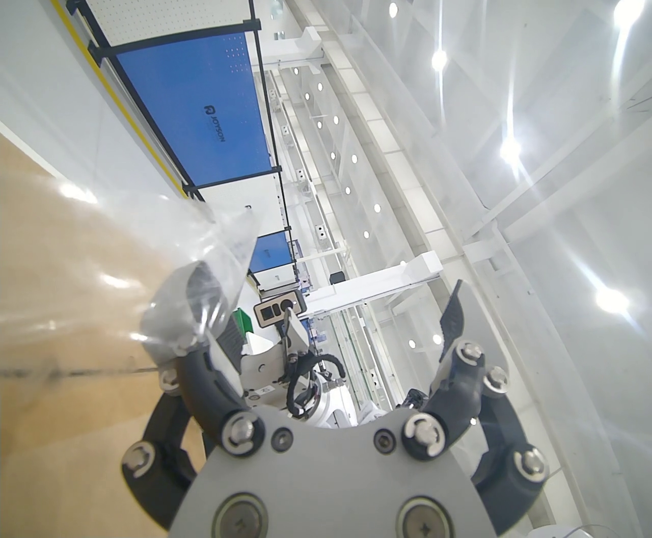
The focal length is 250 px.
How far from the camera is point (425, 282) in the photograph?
617.8 cm

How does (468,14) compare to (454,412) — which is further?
(468,14)

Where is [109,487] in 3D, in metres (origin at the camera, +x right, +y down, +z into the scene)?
(-0.122, 0.119, 0.118)

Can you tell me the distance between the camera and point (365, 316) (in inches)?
312.30

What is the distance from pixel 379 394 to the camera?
274.27 inches

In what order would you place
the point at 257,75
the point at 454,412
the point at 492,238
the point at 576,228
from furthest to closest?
the point at 492,238
the point at 576,228
the point at 257,75
the point at 454,412

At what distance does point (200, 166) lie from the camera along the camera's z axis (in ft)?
8.52

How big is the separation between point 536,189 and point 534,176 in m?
0.25

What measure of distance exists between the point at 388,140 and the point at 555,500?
29.554 ft

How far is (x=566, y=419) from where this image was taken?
13.831ft

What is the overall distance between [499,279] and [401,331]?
322.1cm

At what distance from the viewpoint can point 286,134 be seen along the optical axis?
825.6 centimetres

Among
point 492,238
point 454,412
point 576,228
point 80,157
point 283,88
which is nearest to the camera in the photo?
point 454,412

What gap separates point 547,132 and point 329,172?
20.578ft

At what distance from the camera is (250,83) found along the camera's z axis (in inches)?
78.68

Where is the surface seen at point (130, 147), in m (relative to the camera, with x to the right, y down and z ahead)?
(-1.554, -0.933, 1.770)

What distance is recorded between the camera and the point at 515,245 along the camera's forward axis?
15.615 feet

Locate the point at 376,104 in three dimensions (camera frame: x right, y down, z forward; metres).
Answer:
(1.269, -4.844, 7.001)

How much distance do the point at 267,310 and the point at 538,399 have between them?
6.70 m

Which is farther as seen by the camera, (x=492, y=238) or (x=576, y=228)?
(x=492, y=238)

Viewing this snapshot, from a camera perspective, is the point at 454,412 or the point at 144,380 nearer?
the point at 454,412

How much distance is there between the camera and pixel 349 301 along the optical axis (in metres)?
6.40

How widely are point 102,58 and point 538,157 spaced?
19.065ft
